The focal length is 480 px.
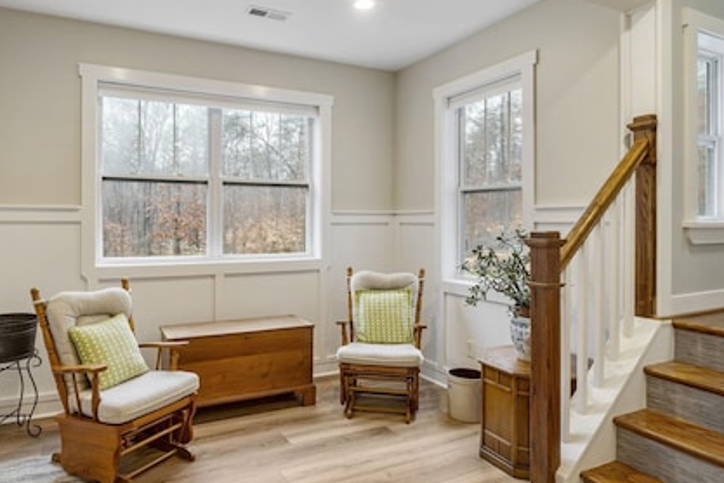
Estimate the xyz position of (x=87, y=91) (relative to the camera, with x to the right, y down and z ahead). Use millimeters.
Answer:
(-1935, -1055, 3174)

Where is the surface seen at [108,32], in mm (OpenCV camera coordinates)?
(-1825, -1499, 3252)

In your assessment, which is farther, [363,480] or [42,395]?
[42,395]

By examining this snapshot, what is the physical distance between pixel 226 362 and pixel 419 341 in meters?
1.40

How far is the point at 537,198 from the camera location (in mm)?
3231

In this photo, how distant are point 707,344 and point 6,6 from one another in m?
4.44

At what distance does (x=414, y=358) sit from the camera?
328cm

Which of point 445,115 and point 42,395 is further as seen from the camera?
point 445,115

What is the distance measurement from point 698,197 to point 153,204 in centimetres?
356

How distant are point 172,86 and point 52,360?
83.6 inches

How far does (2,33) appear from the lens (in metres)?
2.91

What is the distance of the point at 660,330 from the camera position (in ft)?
8.10

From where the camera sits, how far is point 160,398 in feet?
7.97

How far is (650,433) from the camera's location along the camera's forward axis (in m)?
2.16

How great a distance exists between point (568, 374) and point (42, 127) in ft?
11.4

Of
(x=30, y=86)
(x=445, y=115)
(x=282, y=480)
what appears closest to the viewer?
(x=282, y=480)

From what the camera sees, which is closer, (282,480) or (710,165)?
(282,480)

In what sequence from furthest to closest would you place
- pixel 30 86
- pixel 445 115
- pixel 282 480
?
pixel 445 115 > pixel 30 86 > pixel 282 480

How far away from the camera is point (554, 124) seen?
10.2ft

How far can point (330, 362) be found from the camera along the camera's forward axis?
4.22m

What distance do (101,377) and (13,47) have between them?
7.41 feet

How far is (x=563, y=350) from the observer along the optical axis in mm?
2203

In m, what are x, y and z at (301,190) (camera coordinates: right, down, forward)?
(-0.56, -0.45, 4.19)
